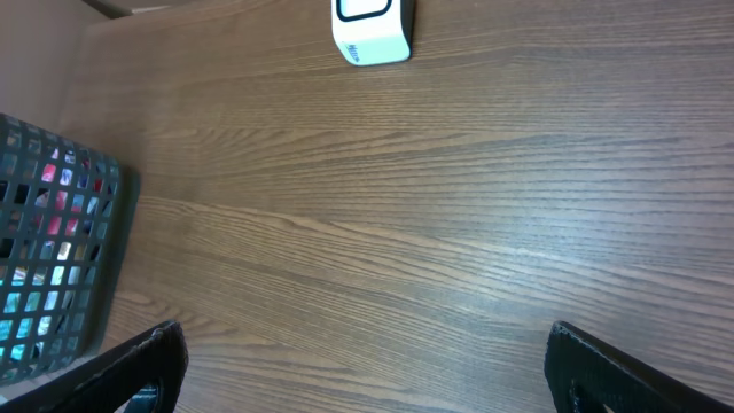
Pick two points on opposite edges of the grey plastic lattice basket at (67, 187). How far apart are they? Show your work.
True size: about 33.8 cm
Opposite edges: (69, 141), (69, 363)
Size in pixels = 363 - 141 = 222 px
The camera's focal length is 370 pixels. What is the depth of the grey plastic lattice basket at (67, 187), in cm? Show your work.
Depth = focal length * true size / size in pixels = 370 * 33.8 / 222 = 56.3 cm
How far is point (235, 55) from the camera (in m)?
0.615
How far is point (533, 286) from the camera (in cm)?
35.9
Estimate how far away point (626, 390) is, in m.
0.066
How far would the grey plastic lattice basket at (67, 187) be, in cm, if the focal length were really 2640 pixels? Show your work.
Depth = focal length * true size / size in pixels = 2640 * 33.8 / 222 = 401.9 cm
